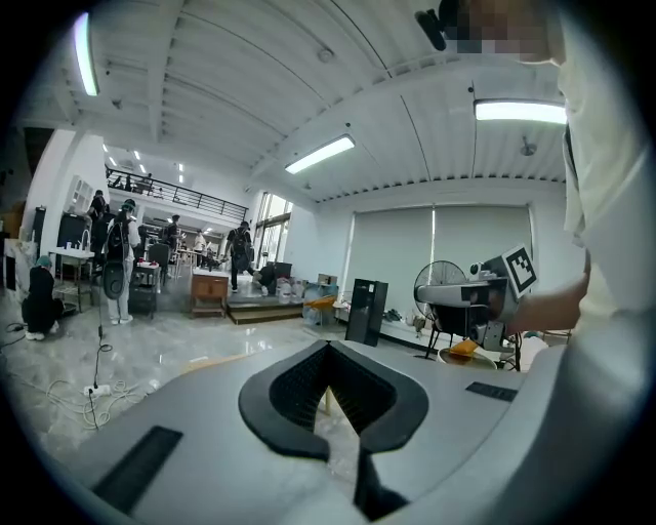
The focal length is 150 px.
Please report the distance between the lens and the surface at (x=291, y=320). Roughly 303.8 centimeters from the viewpoint.
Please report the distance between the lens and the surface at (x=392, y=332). Roughly 248.6 centimeters from the viewpoint.
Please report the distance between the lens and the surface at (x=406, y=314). Roughly 256.1 centimeters from the viewpoint.
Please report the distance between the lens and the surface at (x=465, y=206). Roughly 211.1 centimeters from the viewpoint.
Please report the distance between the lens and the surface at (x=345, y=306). Roughly 323.7 centimeters from the viewpoint.
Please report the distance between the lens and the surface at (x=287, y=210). Roughly 589.4 centimeters from the viewpoint.
